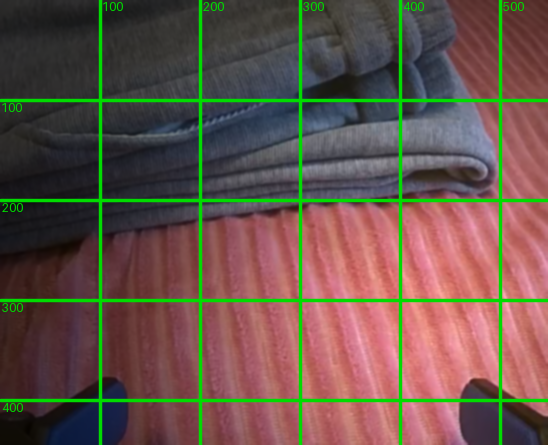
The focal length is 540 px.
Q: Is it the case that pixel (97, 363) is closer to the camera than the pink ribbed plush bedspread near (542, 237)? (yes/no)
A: yes
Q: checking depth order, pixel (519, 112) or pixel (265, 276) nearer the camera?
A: pixel (265, 276)
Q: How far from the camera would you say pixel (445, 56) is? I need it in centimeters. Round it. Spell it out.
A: twenty-four centimetres
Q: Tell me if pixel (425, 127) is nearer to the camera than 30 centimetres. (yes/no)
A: yes
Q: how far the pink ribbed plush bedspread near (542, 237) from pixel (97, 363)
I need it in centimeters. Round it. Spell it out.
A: twenty centimetres
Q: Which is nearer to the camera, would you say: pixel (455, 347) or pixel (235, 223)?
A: pixel (455, 347)
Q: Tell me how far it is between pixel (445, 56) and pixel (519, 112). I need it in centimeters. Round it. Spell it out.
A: ten centimetres
